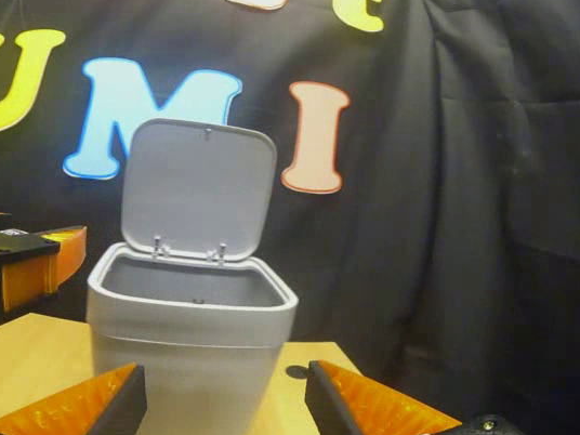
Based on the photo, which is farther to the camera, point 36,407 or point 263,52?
point 263,52

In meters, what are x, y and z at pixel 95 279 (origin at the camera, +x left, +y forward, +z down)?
(0.173, 0.268, 0.065)

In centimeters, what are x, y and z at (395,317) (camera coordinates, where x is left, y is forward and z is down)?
(-32.9, 96.7, 33.7)

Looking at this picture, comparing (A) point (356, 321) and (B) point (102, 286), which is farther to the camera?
(A) point (356, 321)

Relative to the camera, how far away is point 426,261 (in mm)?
953

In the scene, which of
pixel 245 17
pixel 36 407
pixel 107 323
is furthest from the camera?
pixel 245 17

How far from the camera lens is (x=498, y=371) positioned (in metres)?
0.688

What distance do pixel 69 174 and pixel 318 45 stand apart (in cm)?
70.9

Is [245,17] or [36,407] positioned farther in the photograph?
[245,17]

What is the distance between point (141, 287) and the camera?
1.380 ft

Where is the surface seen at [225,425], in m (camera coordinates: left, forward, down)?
(0.056, 0.295, 0.249)

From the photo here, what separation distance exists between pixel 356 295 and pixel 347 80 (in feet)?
2.153

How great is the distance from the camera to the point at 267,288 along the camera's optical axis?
0.412 metres

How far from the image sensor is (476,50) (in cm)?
81.6

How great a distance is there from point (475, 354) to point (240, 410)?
73.9cm

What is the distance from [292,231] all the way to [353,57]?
567 millimetres

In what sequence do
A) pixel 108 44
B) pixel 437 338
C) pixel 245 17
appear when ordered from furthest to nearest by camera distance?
pixel 437 338, pixel 245 17, pixel 108 44

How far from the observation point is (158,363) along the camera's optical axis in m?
0.257

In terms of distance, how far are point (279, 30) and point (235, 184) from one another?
22.78 inches

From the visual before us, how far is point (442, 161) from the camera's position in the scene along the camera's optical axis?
3.037 feet

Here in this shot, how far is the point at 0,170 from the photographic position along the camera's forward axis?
1.710 feet

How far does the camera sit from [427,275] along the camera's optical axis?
2.981 feet

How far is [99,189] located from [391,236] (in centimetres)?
75.1
